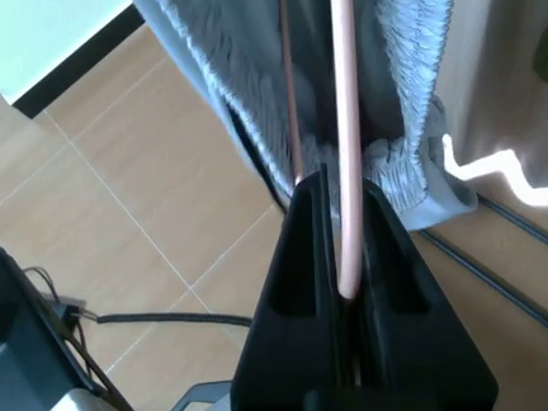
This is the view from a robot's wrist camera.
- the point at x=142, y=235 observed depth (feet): 4.3
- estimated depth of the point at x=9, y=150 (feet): 5.6
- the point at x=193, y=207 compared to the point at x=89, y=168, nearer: point at x=193, y=207
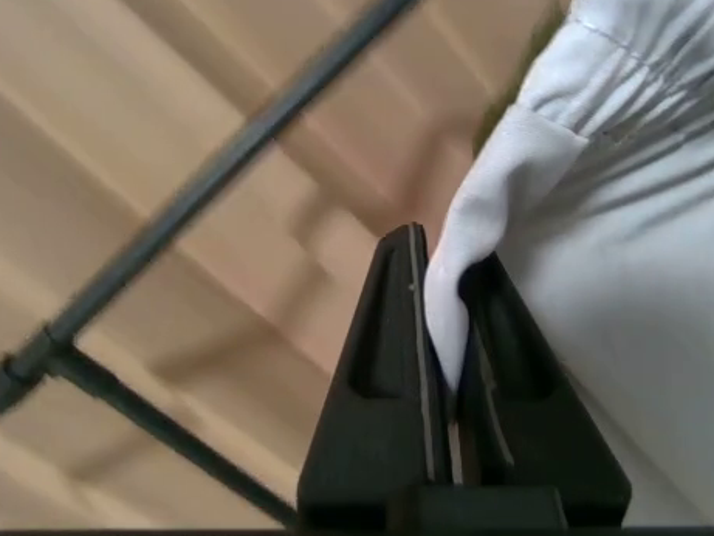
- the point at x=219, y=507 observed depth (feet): 2.2
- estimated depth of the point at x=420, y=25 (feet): 1.7
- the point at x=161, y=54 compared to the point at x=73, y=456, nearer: point at x=161, y=54
